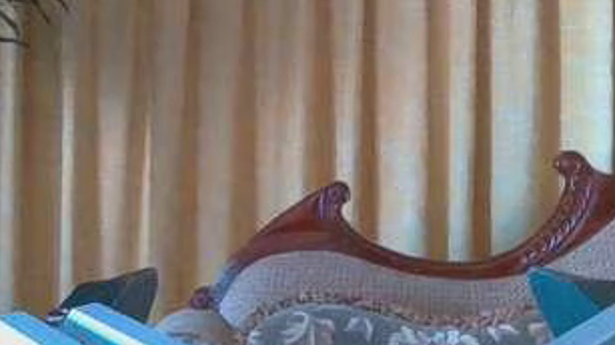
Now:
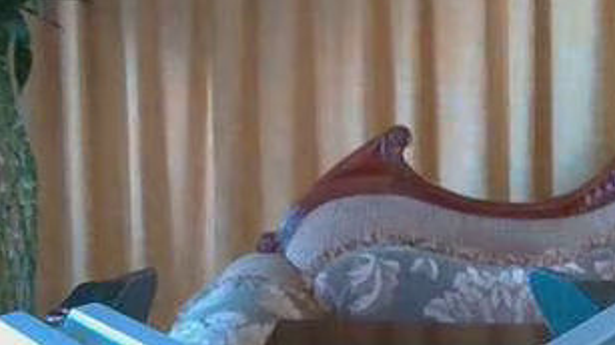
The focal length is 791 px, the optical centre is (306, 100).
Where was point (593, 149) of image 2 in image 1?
[530, 210]
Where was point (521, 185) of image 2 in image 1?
[459, 245]
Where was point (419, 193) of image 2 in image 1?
[357, 250]
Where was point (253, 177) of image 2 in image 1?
[190, 229]
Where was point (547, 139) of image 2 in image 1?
[485, 198]
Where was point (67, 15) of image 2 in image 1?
[3, 58]
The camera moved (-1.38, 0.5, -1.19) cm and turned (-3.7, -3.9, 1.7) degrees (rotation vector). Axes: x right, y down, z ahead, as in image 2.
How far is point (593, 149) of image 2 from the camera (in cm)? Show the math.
Match in image 1: (530, 210)
Lens distortion: small
With the camera's turn undone = (530, 210) rotated by (3.7, 3.9, -1.7) degrees = (590, 153)
Shift in y = 153 − 149 = 4 px, too small to triangulate
Estimated depth ≈ 234.0 cm
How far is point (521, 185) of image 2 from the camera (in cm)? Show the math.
Match in image 1: (459, 245)
Lens distortion: small
With the camera's turn undone = (459, 245) rotated by (3.7, 3.9, -1.7) degrees = (517, 189)
Shift in x = 517 − 521 = -4 px, too small to triangulate
Estimated depth ≈ 238.7 cm
